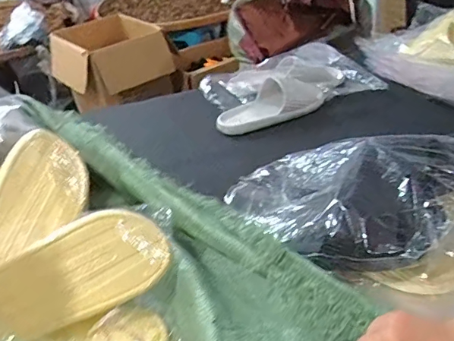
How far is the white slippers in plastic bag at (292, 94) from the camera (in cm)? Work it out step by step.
Opposite edges: (216, 128), (376, 76)
Actual span: about 38.8 cm
Span in the image = sqrt((376 - 216)^2 + (128 - 76)^2) = 168 px
Focal length: about 450 px
Distance = focal length * actual span / span in the image = 450 * 38.8 / 168 = 103.9 cm
